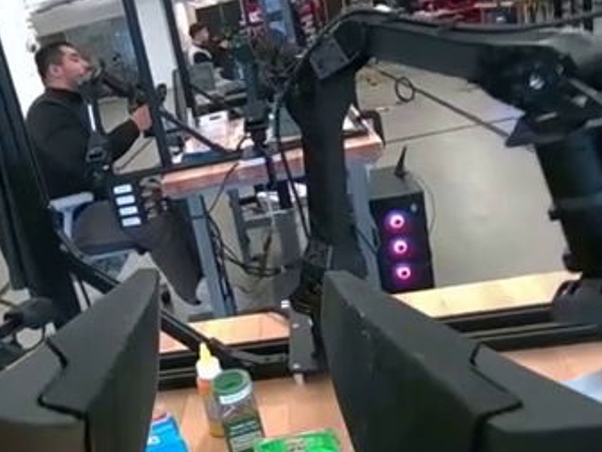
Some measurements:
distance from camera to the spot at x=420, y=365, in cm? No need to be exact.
8 centimetres
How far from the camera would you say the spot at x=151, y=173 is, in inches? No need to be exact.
85 inches
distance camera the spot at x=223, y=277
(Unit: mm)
2177 millimetres
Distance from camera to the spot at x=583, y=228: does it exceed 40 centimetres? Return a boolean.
True
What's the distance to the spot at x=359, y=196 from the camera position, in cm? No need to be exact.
213 centimetres
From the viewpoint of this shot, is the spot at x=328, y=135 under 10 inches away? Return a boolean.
False
